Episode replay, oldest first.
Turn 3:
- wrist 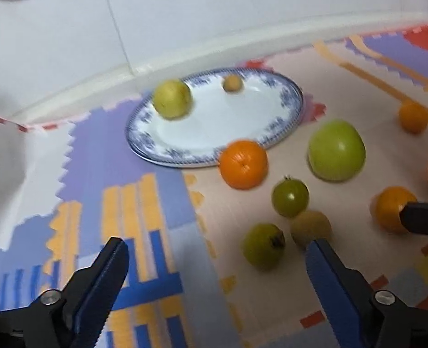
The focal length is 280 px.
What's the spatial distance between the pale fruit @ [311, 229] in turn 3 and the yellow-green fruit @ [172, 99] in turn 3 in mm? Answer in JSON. {"result_mm": 224}
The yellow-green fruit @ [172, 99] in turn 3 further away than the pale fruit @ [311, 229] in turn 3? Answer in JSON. {"result": true}
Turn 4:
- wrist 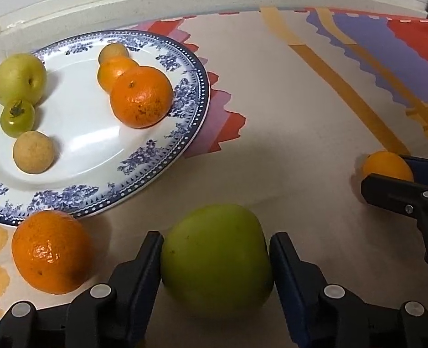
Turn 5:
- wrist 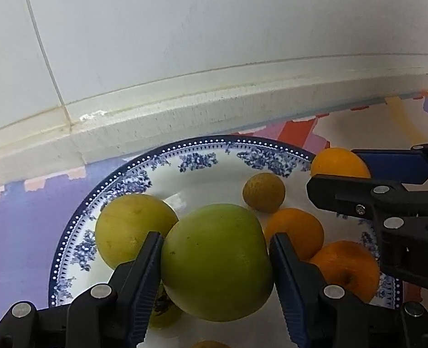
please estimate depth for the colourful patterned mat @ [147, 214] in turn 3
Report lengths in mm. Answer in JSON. {"result_mm": 239}
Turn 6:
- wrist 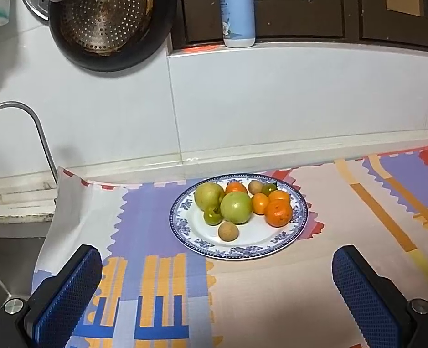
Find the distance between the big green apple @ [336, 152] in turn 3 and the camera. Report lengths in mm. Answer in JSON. {"result_mm": 197}
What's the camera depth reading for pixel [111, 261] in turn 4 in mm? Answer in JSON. {"result_mm": 133}
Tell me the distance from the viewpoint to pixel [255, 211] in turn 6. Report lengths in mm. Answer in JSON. {"result_mm": 435}
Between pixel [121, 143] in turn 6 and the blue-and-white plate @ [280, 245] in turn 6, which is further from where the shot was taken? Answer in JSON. {"result": "pixel [121, 143] in turn 6"}
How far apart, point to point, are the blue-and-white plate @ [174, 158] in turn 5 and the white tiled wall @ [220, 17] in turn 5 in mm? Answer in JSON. {"result_mm": 113}
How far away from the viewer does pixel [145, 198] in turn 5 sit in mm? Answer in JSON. {"result_mm": 150}
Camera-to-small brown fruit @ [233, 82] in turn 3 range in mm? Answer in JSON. {"result_mm": 359}
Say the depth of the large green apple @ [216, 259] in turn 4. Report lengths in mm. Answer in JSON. {"result_mm": 92}
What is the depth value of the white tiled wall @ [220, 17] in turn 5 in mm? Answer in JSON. {"result_mm": 181}
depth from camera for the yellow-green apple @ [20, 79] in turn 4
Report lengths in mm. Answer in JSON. {"result_mm": 168}
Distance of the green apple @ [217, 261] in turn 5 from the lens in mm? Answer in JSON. {"result_mm": 91}
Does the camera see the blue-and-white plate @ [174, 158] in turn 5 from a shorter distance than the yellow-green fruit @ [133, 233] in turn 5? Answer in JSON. {"result": false}
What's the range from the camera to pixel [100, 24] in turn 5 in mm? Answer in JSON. {"result_mm": 160}
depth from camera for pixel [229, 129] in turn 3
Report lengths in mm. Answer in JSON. {"result_mm": 306}
